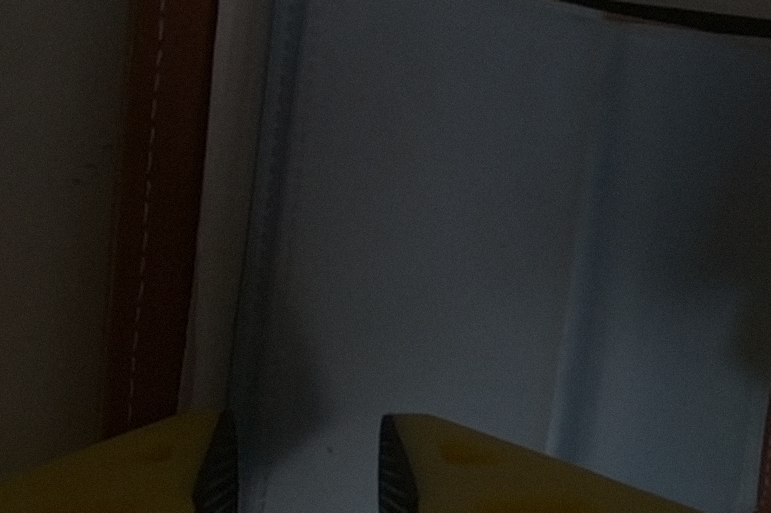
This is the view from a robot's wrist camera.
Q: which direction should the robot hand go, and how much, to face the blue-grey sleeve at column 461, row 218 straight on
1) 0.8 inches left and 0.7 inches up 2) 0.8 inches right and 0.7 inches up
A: 2
